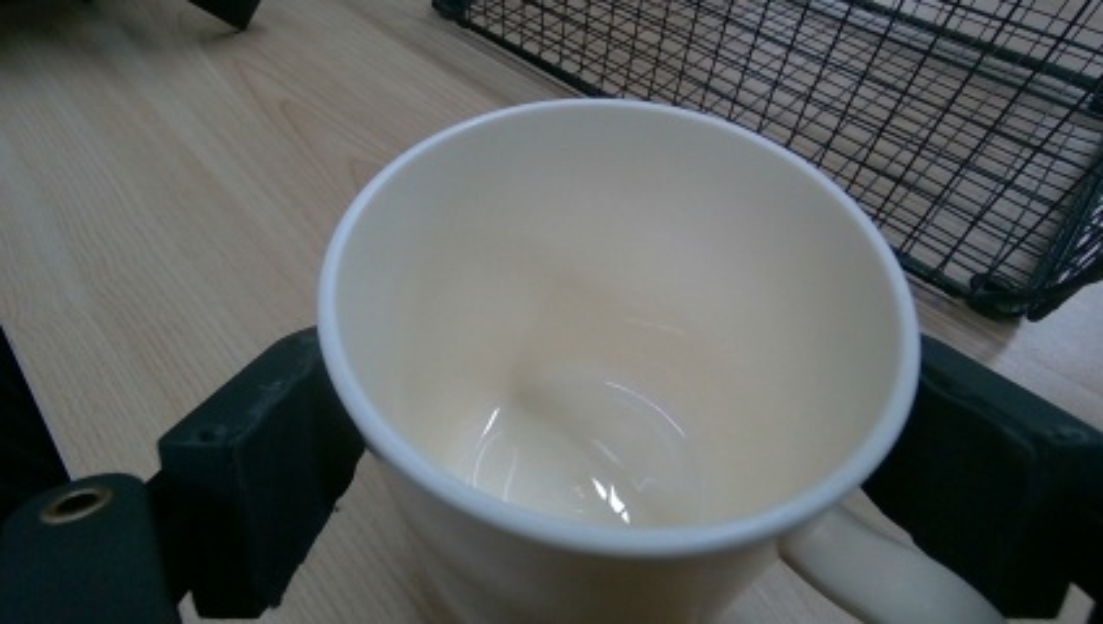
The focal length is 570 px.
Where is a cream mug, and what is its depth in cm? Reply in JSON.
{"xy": [617, 331], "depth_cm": 13.2}
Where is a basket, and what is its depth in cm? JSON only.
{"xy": [932, 97], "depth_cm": 28.6}
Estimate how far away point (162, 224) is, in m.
0.211
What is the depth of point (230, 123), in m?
0.251
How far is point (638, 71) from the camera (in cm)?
28.9
